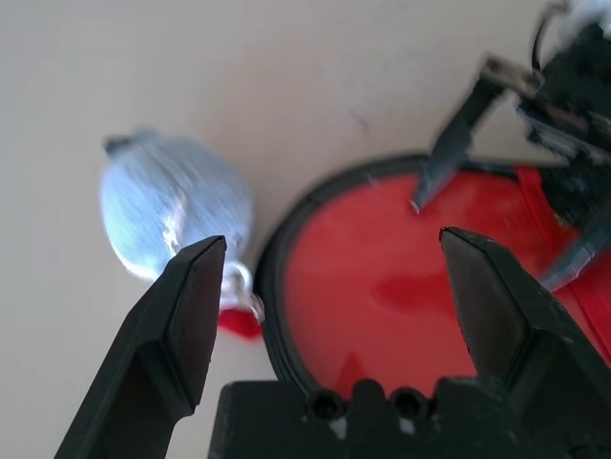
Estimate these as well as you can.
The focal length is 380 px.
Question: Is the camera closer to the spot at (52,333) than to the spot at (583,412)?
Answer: No.

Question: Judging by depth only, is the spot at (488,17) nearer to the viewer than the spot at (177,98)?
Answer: No.

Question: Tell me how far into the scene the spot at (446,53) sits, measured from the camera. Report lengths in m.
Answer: Approx. 0.334 metres.

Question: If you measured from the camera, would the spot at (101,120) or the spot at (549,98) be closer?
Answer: The spot at (549,98).

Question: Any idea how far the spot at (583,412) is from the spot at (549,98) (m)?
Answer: Approx. 0.167 metres.

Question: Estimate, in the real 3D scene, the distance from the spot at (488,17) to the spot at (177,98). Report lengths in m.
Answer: Approx. 0.304 metres.

